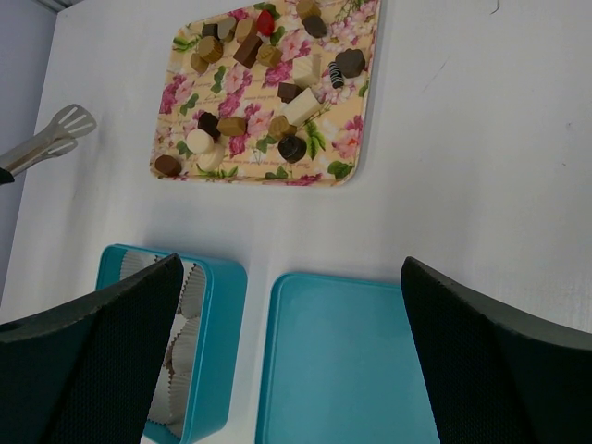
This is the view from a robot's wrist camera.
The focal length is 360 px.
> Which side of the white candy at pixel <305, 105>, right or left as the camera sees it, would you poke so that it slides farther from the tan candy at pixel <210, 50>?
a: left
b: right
a: left
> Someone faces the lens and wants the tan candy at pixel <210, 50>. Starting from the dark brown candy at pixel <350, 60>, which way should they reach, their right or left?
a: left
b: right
b: right
